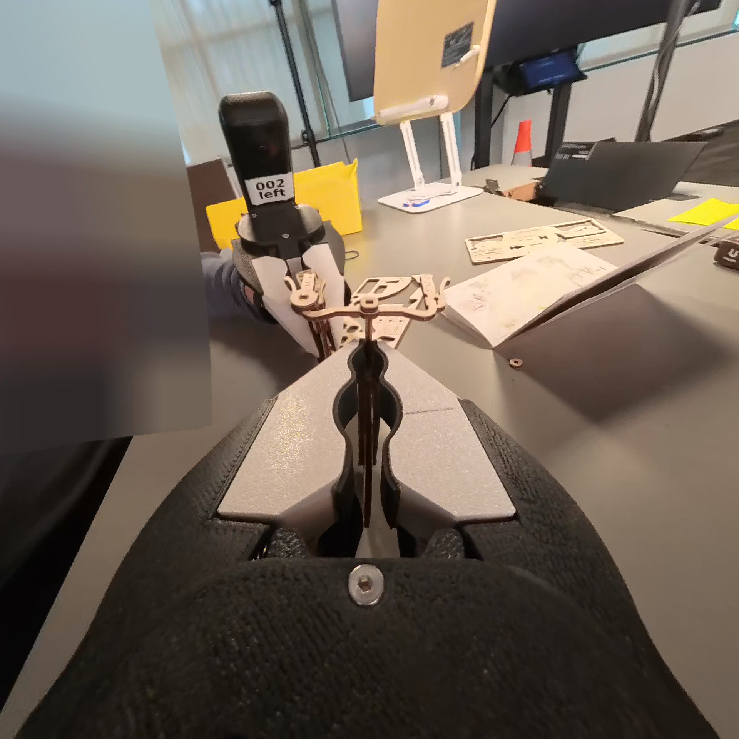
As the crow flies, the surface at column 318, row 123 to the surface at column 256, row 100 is 2910 mm.
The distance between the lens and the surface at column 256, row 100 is 208 mm.
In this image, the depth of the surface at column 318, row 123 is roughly 2481 mm.
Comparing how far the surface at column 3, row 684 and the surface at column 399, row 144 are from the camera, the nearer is the surface at column 3, row 684.
